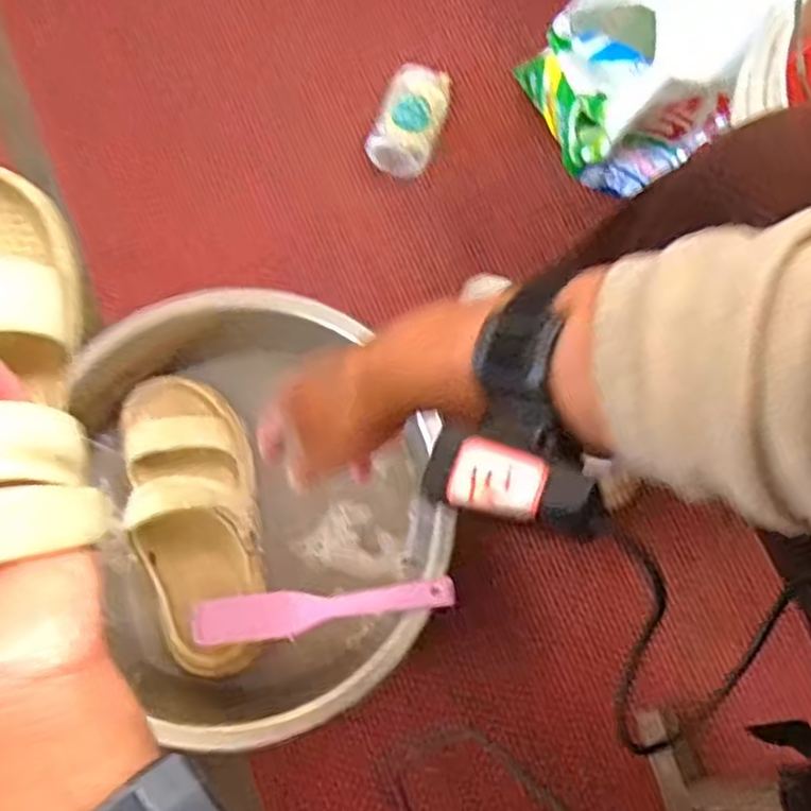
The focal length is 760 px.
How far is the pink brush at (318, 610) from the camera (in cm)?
62.5
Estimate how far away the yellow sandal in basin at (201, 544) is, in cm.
66.4
